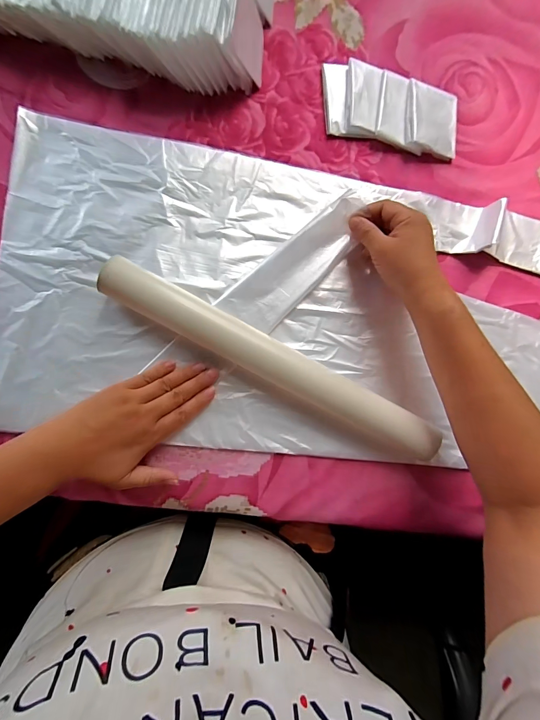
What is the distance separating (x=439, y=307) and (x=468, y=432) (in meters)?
0.111

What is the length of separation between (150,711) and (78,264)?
1.124 feet

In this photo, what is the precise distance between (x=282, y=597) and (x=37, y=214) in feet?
1.459

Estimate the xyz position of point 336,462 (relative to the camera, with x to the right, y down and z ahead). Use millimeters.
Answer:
(71, 109, 357)

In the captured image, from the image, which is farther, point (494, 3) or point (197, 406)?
point (494, 3)

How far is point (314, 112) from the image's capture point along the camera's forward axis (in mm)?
379

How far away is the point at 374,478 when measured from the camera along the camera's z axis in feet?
1.189

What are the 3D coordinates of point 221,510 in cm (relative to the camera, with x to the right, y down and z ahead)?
(-4.9, 15.3, 34.2)

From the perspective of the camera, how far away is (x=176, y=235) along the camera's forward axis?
0.345m

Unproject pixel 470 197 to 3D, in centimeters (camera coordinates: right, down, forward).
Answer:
(23.6, -19.1, 39.7)

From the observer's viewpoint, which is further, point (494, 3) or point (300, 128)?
point (494, 3)

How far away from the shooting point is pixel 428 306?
309mm

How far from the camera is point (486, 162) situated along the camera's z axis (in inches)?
16.11

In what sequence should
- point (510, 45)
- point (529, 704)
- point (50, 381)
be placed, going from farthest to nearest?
point (510, 45)
point (50, 381)
point (529, 704)

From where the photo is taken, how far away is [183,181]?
346 mm

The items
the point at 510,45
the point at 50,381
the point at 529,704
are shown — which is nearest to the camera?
the point at 529,704

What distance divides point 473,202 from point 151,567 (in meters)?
0.526

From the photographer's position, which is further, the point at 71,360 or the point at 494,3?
the point at 494,3

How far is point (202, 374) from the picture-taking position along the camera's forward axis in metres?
0.334

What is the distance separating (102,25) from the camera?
0.308 m

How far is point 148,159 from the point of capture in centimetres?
34.1

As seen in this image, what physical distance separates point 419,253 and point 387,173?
13.8cm

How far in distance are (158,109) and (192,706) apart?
489 millimetres
